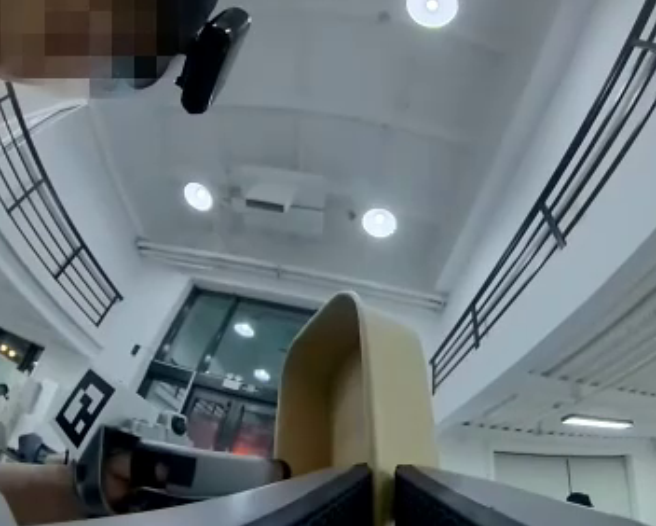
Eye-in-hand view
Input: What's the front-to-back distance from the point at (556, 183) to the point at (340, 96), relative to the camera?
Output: The range offset of the point at (340, 96) beyond the point at (556, 183) is 5.7ft.
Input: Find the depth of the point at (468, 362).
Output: In this image, the depth of the point at (468, 362) is roughly 8.3ft.
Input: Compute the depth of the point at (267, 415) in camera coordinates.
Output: The point at (267, 415) is at a depth of 12.8ft.
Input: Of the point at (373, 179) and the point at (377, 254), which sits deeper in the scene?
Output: Of the point at (373, 179) and the point at (377, 254), the one with the larger depth is the point at (377, 254).
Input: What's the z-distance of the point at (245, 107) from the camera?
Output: Looking through the camera, the point at (245, 107) is about 13.4ft away.
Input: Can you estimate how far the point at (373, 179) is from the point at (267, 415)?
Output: In the real scene, the point at (267, 415) and the point at (373, 179) are separated by 12.8ft, point to point.
